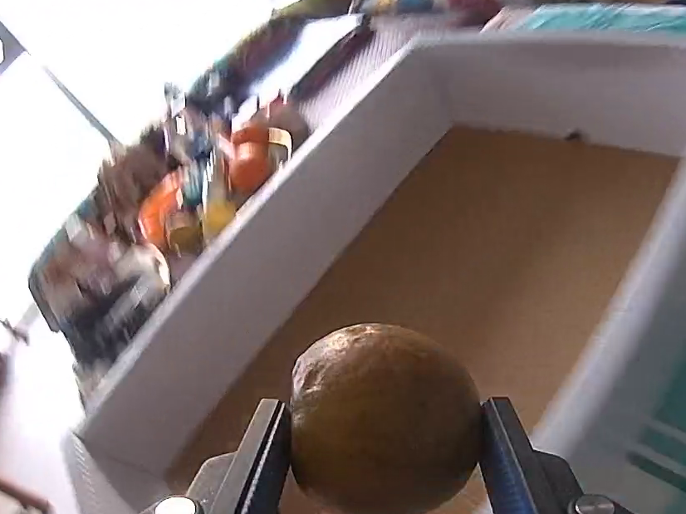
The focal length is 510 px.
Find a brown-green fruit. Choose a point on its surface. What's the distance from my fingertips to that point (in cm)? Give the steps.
Where the fingertips would meet: pixel (385, 422), depth ≈ 12.9 cm
Brown-green fruit: pixel (384, 408), depth ≈ 10.4 cm
Ahead = object depth - fingertip depth = 10.4 - 12.9 = -2.5 cm
Right of the fingertips ≈ 0.0 cm
Down from the fingertips ≈ -1.0 cm
Straight-line distance = sqrt(ahead^2 + right^2 + down^2) = sqrt((-2.5)^2 + 0.0^2 + (-1.0)^2) = 2.7 cm
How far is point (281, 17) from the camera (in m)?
1.247
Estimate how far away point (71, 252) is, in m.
1.070
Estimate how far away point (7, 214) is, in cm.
235.1
